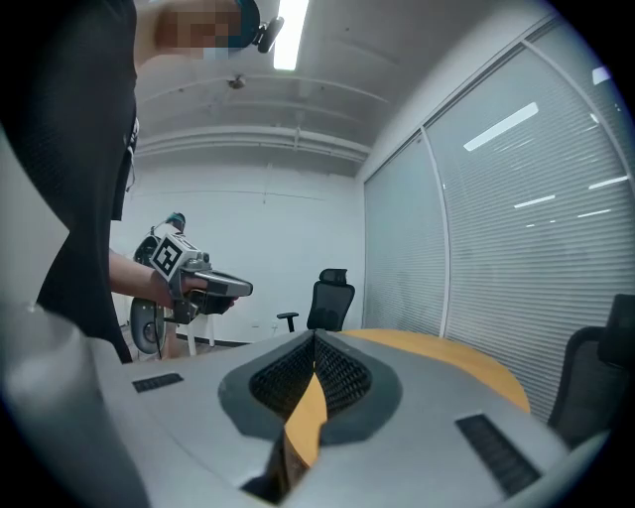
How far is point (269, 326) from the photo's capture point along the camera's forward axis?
5.851 feet

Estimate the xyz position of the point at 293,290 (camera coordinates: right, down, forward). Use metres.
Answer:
(-0.305, 0.435, 1.865)

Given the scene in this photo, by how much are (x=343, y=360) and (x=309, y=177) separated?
2346 mm

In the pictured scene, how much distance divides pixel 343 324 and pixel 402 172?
1.886 metres

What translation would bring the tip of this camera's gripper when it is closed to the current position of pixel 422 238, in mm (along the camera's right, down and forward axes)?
(826, -190, 920)

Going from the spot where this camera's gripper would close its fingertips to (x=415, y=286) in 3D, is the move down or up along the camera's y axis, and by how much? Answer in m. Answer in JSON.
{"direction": "down", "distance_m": 0.189}

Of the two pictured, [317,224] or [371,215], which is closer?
[371,215]

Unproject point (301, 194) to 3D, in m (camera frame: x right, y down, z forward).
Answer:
(-0.225, -0.859, 2.009)

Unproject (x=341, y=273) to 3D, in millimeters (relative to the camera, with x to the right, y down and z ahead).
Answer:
(252, 177, 1511)

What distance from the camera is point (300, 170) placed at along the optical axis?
205.2 cm

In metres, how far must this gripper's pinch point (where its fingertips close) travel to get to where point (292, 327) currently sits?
1.510

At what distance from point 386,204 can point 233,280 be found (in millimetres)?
1629

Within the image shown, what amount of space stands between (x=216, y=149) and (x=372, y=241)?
2.719 metres

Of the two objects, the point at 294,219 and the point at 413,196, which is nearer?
the point at 413,196

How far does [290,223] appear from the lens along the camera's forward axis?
1937 mm

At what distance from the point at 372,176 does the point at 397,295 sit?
147.5 centimetres

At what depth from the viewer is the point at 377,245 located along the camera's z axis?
1.629 m

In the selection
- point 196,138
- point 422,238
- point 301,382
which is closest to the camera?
point 301,382

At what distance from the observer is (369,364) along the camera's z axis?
0.198 feet

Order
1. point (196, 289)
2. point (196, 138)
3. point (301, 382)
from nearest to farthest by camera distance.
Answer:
point (301, 382)
point (196, 289)
point (196, 138)

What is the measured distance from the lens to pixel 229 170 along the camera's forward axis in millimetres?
1840

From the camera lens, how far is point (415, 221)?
110.0 cm

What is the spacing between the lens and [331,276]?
158.3 cm

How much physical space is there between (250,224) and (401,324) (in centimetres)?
202.9

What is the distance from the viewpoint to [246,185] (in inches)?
73.77

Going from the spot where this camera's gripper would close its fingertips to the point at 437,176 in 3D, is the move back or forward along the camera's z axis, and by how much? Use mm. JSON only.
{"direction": "forward", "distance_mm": 741}

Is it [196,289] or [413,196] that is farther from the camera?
[413,196]
